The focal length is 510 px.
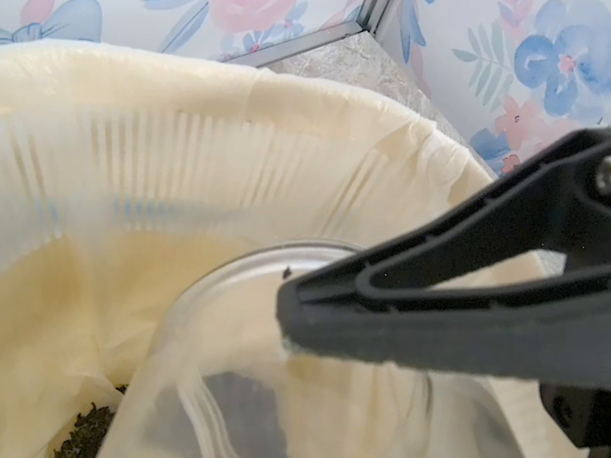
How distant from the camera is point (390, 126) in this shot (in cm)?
22.7

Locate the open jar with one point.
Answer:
(226, 410)

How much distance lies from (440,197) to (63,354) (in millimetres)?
247

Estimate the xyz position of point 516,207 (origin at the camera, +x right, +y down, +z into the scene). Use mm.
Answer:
(45, -4, 108)

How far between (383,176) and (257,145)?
0.200 ft

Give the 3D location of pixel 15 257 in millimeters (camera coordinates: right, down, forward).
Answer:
(-132, 13, 234)

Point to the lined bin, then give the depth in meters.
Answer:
(70, 113), 0.201 meters

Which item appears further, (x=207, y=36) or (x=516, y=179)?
(x=207, y=36)

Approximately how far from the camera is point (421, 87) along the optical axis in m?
0.802

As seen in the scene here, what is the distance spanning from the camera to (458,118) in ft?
2.539

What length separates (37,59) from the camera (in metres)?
0.183

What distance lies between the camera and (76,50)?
187 millimetres

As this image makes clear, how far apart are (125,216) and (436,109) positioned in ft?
1.859

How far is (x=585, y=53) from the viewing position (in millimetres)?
609

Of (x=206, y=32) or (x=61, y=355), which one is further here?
(x=206, y=32)

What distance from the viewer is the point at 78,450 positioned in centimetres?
37.3

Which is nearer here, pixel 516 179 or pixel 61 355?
pixel 516 179

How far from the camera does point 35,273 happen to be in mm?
253

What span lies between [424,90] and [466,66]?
81 mm
